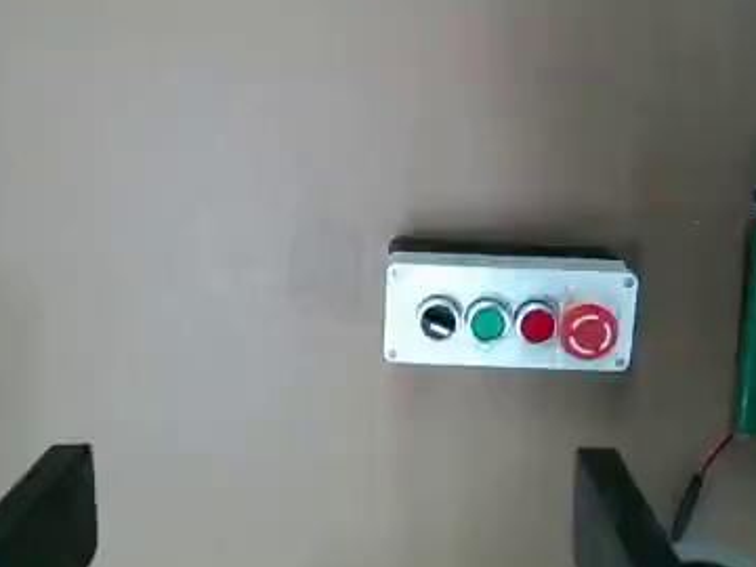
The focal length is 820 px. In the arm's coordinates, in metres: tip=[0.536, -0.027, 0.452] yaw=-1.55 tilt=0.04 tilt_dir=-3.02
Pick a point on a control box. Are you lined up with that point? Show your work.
Control box: pixel (511, 313)
Going straight down, the gripper lands at: (380, 164)
Gap right in the image ≈ 0.089 m
Gap up in the image ≈ -0.094 m
Image right, in the arm's axes = (cos(yaw), sin(yaw)) = (cos(-1.55), sin(-1.55)) = (0.021, -1.000)
Image up, in the arm's axes = (-sin(yaw), cos(yaw)) = (1.000, 0.021)
Move = gap right × image right + gap up × image up = 0.089 × (0.021, -1.000) + (-0.094) × (1.000, 0.021) = (-0.092, -0.091) m
New position = tip + move = (0.536, -0.027) + (-0.092, -0.091) = (0.444, -0.118) m
Distance to move = √((-0.092)² + (-0.091)²) = 0.129 m
Lined up (within 0.02 m)? 0.129 ≥ 0.02, so no
